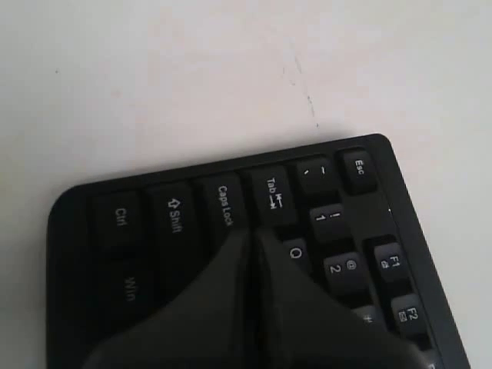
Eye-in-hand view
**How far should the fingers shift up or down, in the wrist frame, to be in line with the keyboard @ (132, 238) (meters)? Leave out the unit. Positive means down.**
-0.003

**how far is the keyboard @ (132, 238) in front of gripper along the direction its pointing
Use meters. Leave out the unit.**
0.017

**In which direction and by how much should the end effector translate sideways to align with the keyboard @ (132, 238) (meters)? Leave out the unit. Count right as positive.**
-0.041

